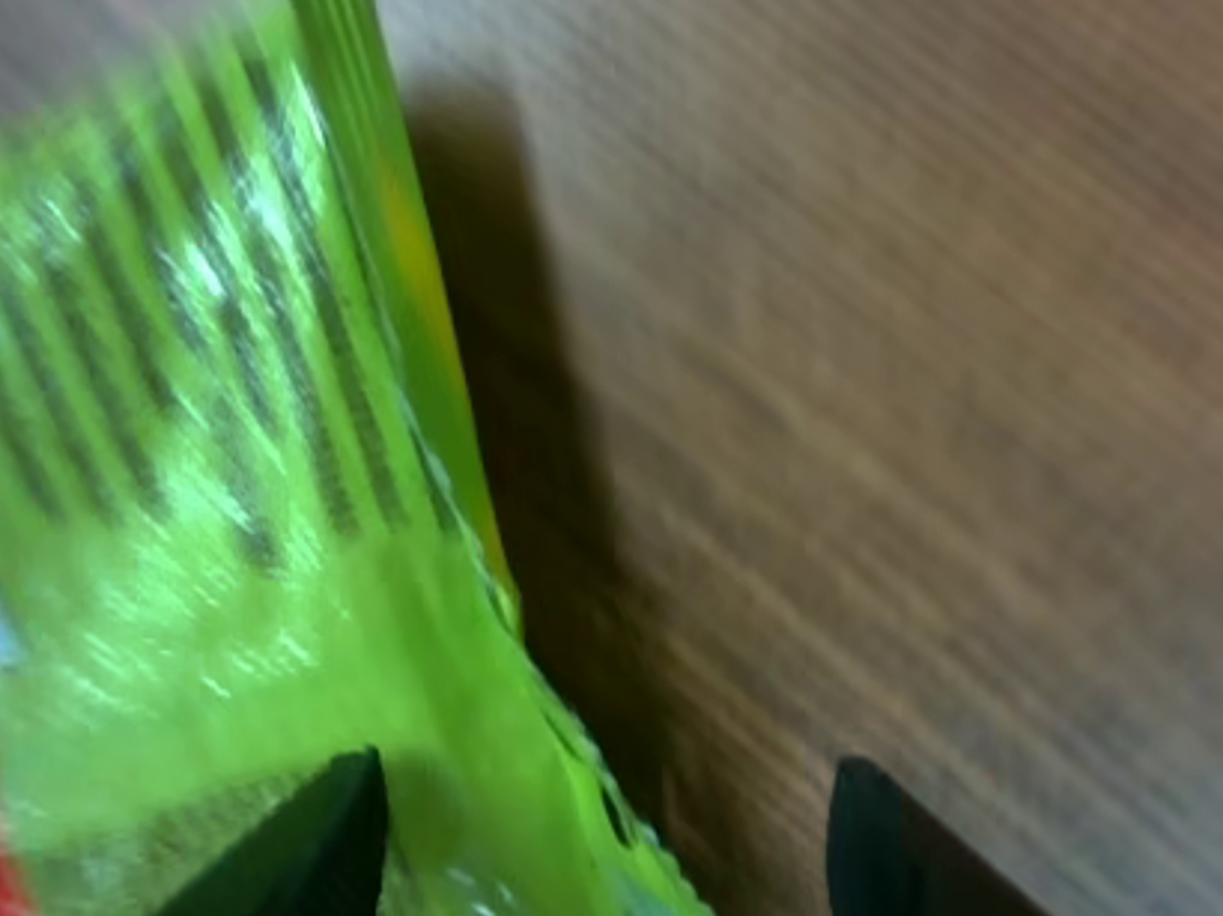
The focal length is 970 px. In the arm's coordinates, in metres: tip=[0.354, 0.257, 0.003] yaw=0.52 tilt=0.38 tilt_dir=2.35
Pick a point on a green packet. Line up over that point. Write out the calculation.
Green packet: pixel (132, 290)
Going straight down, the gripper lands at: (618, 742)
Gap right in the picture ~ -0.059 m
Gap up in the picture ~ 0.052 m
Picture right, in the arm's axes = (cos(yaw), sin(yaw)) = (cos(0.52), sin(0.52)) = (0.868, 0.497)
Picture up, in the arm's axes = (-sin(yaw), cos(yaw)) = (-0.497, 0.868)
Move = gap right * picture right + gap up * picture up = -0.059 * (0.868, 0.497) + 0.052 * (-0.497, 0.868) = (-0.077, 0.016) m
Goal = tip + move = (0.354, 0.257) + (-0.077, 0.016) = (0.277, 0.273) m
Distance to move = sqrt((-0.077)**2 + 0.016**2) = 0.079 m
Already lined up (within 0.02 m)? 0.079 >= 0.02, so no
